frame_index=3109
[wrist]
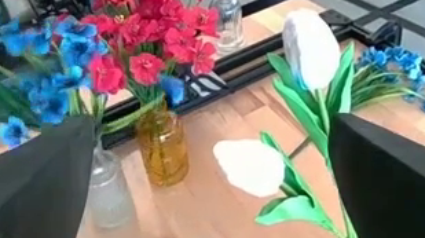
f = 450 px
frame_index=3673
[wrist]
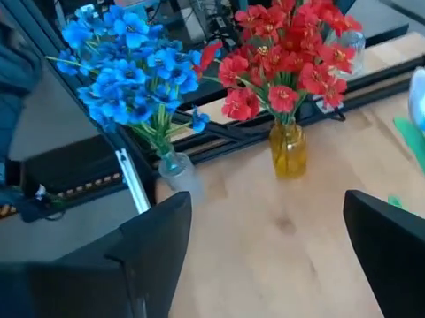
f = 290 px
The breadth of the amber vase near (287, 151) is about 6.0 cm.
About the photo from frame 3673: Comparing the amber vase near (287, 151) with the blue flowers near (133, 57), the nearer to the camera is the blue flowers.
